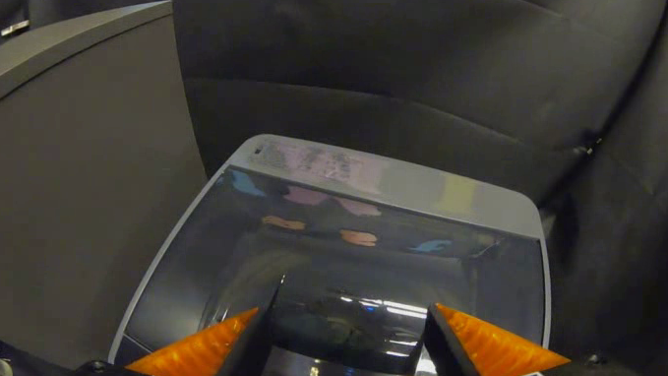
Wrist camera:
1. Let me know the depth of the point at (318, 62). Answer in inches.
The depth is 27.0 inches.
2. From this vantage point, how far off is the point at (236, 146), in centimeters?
It's roughly 92.4 centimeters from the lens.
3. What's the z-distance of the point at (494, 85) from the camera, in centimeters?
Depth: 63.4 centimeters.
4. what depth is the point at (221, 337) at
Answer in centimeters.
Maybe 11.5 centimeters.
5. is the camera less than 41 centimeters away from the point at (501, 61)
No.
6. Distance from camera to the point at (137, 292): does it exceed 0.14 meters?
Yes.
